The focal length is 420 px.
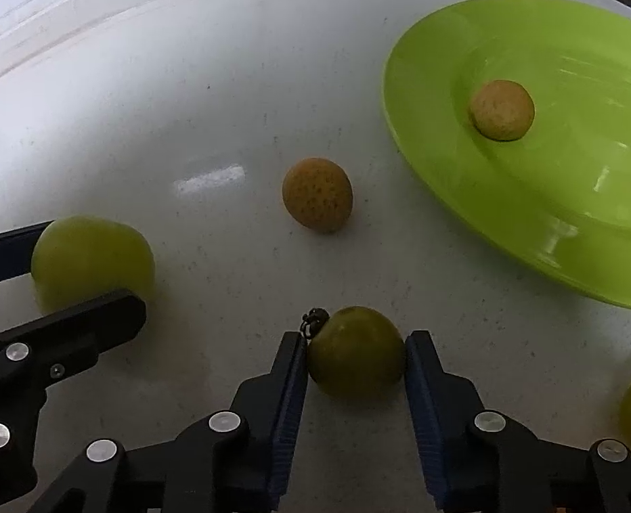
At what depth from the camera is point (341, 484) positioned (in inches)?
4.52

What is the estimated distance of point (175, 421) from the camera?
133mm

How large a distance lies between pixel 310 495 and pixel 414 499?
1.24 inches

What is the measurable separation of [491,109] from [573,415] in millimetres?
122

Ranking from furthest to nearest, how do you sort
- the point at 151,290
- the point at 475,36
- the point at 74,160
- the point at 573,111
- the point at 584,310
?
the point at 74,160 → the point at 475,36 → the point at 573,111 → the point at 151,290 → the point at 584,310

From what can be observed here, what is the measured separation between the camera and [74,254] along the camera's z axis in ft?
0.405

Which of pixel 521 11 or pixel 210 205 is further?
pixel 521 11

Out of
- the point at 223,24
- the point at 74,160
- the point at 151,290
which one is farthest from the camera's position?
the point at 223,24

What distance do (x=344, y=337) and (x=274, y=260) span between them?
0.184ft

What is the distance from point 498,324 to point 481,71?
0.448 ft

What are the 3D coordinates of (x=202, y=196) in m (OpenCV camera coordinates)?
(-0.052, -0.027, 0.186)

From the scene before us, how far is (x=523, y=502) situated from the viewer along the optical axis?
0.054 meters

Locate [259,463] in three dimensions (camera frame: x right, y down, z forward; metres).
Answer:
(-0.011, 0.040, 0.073)

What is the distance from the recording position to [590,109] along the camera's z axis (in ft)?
0.553

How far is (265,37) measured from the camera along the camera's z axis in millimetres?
255

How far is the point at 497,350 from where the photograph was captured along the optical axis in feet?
0.415

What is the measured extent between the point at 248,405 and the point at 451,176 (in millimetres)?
106

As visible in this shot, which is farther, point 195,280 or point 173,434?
point 195,280

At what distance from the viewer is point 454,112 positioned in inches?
6.67

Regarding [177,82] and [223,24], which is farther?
[223,24]

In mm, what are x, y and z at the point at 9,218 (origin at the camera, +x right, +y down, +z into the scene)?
(-193, -20, 210)

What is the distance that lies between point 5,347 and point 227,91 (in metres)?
0.187

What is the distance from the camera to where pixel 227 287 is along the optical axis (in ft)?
0.520
